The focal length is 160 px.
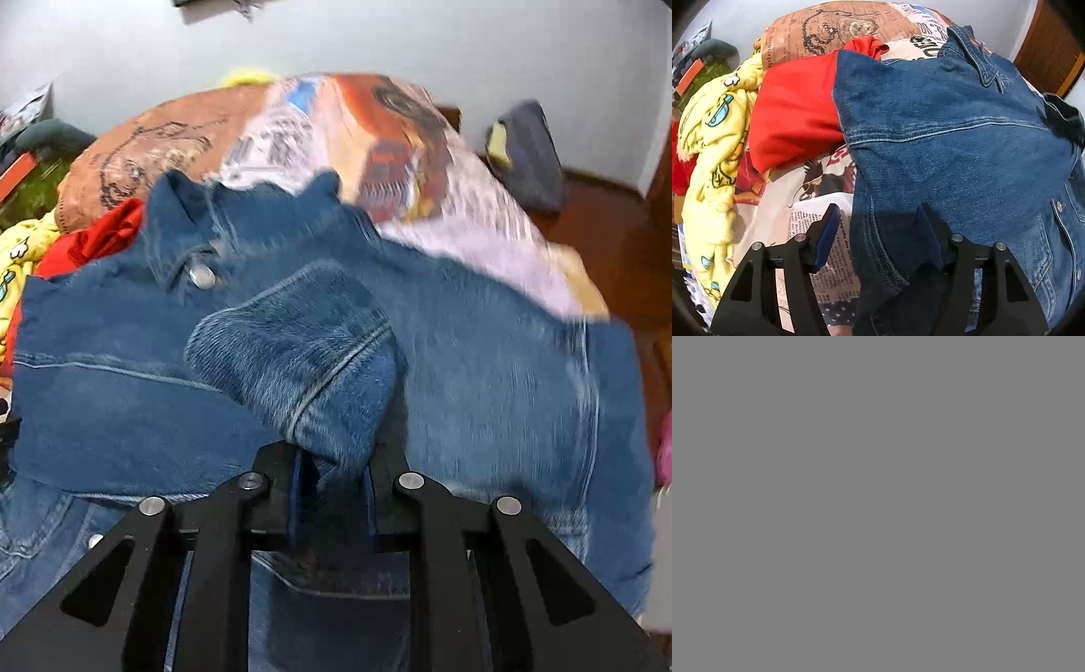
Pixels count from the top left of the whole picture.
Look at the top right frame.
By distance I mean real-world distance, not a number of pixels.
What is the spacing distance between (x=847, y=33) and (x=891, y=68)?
30.3 cm

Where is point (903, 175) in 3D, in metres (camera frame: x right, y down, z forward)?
(0.019, 0.006, 0.116)

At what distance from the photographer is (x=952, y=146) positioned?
0.399 feet

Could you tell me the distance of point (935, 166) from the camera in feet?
0.38

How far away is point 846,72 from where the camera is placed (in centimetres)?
12.3

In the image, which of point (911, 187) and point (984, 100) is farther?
point (984, 100)

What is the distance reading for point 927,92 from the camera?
0.15 meters

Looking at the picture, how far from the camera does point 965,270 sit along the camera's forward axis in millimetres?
49

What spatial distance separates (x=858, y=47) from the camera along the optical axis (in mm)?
188

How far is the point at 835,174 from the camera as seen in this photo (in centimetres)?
15.5

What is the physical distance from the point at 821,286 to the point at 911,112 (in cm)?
18.6

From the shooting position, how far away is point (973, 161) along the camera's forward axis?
11.3 cm

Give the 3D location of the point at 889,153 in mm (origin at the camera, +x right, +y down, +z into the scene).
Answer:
(8, -11, 123)

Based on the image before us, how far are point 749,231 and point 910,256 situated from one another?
8.65 inches

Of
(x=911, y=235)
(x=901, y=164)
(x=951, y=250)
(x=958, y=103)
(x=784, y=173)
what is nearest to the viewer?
(x=951, y=250)

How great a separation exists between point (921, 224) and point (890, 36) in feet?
1.26

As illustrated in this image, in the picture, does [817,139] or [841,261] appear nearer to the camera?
[841,261]
